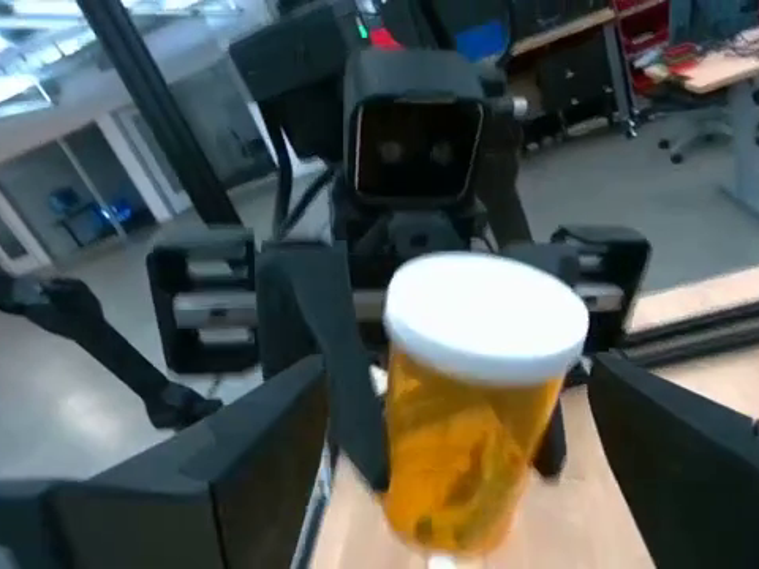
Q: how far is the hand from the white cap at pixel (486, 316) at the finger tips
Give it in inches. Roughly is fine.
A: 1 inch
